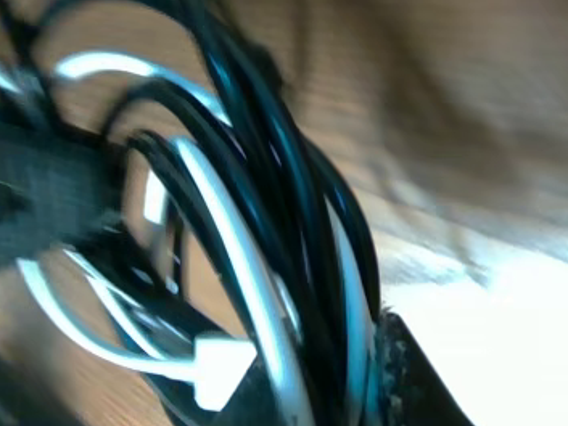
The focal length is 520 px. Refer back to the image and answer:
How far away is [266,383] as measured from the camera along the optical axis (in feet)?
0.234

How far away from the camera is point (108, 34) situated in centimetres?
26.9

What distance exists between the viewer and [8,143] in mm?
105

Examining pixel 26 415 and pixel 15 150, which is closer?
pixel 15 150

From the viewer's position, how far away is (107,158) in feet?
0.374

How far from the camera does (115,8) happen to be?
0.859 feet

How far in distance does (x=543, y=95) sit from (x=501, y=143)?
1.8cm

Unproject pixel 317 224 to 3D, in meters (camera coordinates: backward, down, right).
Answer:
(-0.095, 0.002, 0.006)

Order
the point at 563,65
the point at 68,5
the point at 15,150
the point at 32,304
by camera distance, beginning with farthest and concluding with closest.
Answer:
the point at 32,304, the point at 68,5, the point at 563,65, the point at 15,150

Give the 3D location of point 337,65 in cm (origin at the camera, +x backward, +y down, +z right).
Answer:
(-18.4, -5.3, 1.9)

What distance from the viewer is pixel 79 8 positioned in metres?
0.282

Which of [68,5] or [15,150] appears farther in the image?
[68,5]

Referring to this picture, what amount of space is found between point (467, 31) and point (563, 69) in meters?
0.031

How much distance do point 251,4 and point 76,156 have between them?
0.122 meters

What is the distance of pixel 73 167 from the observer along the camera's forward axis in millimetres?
111

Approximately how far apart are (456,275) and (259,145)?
0.096 meters

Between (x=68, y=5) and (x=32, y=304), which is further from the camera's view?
(x=32, y=304)

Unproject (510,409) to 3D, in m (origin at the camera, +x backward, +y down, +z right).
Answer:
(-0.164, 0.063, 0.073)

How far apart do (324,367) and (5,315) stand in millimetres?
406

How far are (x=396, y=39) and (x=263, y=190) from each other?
0.096 metres

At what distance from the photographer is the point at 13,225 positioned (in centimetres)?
11.0

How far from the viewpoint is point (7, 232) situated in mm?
110

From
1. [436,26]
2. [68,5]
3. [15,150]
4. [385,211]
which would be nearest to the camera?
[15,150]
